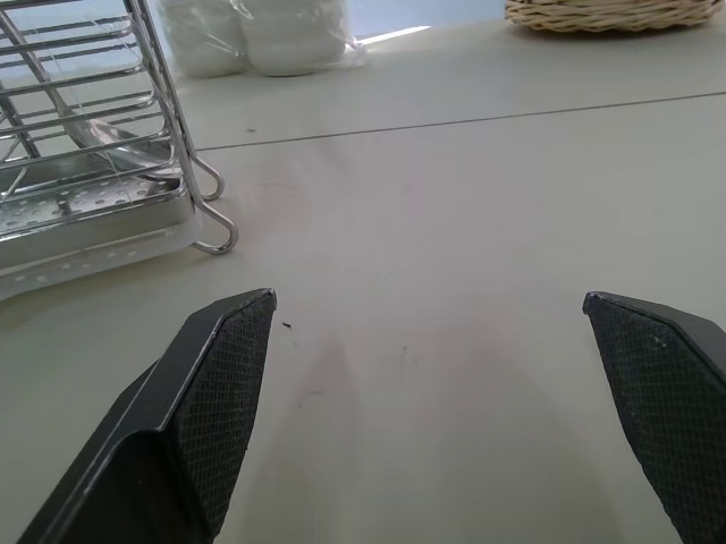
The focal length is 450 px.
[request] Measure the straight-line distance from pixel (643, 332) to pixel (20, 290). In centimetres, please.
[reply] 18.9
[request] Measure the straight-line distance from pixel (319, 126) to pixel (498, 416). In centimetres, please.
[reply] 22.9
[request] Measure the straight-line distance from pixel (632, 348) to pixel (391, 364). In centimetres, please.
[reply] 6.0
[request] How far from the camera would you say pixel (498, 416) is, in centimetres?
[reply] 10.4
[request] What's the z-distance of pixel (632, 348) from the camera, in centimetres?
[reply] 8.3
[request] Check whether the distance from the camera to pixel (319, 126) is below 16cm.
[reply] no
